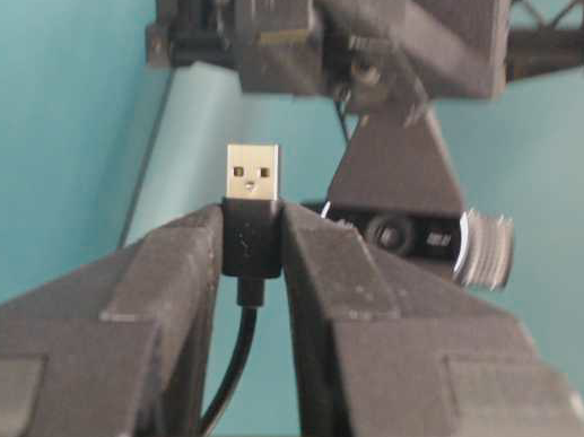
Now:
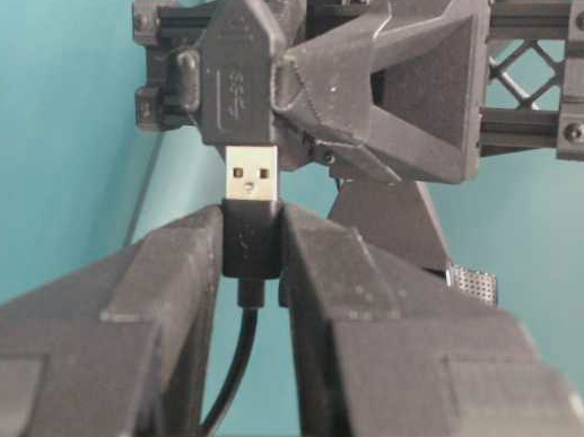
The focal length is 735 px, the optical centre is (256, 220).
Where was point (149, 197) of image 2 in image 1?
[156, 162]
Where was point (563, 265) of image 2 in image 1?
[574, 232]
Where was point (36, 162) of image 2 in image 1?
[42, 120]
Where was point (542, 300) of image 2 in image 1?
[553, 267]
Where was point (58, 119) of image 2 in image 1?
[63, 77]
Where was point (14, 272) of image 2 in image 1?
[20, 234]
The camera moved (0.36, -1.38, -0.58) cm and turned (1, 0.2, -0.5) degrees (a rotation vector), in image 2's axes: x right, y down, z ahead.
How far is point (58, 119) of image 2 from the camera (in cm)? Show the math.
Match in image 1: (63, 77)
Lens distortion: small
Corrected for the turn = (63, 77) rotated by (-1, -0.2, 0.5) degrees = (62, 88)
Shift in y = 88 - 119 = -31 px
Pixels from centre = 88 - 220 = -132 px
Depth = (focal length * move down - pixels from centre * move ahead) / shift = (735 * (-1.38) - (-132) * (-0.58)) / (-31) = (-1014.3 - 76.56) / (-31) = -1090.86 / (-31) = 35.2 cm
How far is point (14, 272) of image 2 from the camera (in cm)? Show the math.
Match in image 1: (20, 234)
Lens distortion: small
Corrected for the turn = (20, 234) rotated by (-1, -0.2, 0.5) degrees = (17, 245)
Shift in y = 245 - 272 = -27 px
Pixels from centre = 245 - 220 = 25 px
Depth = (focal length * move down - pixels from centre * move ahead) / shift = (735 * (-1.38) - 25 * (-0.58)) / (-27) = (-1014.3 - (-14.5)) / (-27) = -999.8 / (-27) = 37.0 cm
